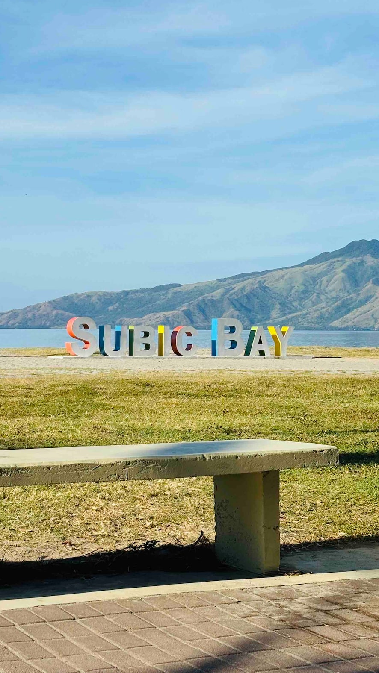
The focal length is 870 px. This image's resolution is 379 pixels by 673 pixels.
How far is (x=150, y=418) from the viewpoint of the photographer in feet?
39.7

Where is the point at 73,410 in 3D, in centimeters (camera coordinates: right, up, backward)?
(-175, -112, -1307)

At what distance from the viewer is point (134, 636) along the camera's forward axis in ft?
11.8

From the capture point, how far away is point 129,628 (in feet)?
12.1

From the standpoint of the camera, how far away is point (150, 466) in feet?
14.2

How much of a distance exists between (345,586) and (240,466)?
79 cm

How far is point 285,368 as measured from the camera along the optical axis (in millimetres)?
27356

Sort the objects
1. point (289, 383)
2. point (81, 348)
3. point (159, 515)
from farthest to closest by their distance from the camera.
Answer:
1. point (81, 348)
2. point (289, 383)
3. point (159, 515)

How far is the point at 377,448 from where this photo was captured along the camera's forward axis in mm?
9476

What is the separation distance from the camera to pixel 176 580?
15.2 feet

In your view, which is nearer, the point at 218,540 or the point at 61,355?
the point at 218,540

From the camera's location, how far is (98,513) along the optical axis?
6422 mm

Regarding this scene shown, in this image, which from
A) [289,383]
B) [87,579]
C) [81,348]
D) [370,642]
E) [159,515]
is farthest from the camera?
[81,348]

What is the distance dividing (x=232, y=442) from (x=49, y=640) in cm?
180

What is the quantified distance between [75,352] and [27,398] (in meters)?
19.5

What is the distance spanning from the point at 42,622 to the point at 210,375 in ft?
62.2

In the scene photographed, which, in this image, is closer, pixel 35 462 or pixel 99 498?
pixel 35 462

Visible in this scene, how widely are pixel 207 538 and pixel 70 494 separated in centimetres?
187

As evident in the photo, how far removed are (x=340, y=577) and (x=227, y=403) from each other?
1016cm

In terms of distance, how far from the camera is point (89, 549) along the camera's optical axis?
5.32 metres

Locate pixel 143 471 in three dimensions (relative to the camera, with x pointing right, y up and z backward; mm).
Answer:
(-231, -672, -4319)

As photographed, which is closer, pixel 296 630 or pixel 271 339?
pixel 296 630

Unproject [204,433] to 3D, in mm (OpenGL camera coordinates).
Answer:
(177, -1171, -10482)
